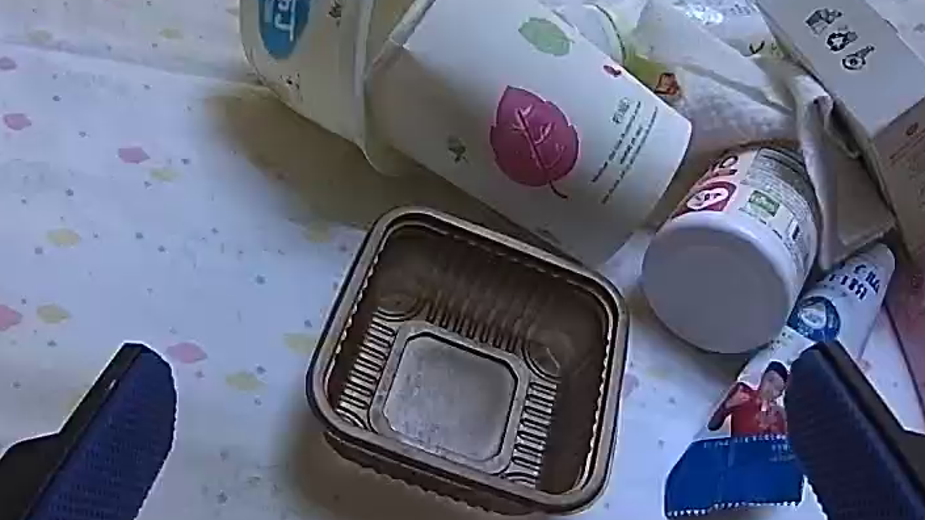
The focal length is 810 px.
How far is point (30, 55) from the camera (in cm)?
24.4
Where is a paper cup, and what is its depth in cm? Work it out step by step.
Pixel: (545, 129)
Opposite edges: (409, 29), (646, 217)
Size in pixels = √((646 − 409)² + (217 − 29)²) = 303 px
Real size ≈ 8.2 cm
Distance from the camera = focal length × real size / size in pixels = 810 × 8.2 / 303 = 21.9 cm
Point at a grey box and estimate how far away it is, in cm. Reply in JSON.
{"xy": [870, 93], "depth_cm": 22.4}
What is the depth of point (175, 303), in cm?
19.8
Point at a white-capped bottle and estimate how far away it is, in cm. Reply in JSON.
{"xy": [727, 243], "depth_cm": 21.5}
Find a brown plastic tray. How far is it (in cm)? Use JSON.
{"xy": [471, 361], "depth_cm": 21.1}
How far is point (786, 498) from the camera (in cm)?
17.1
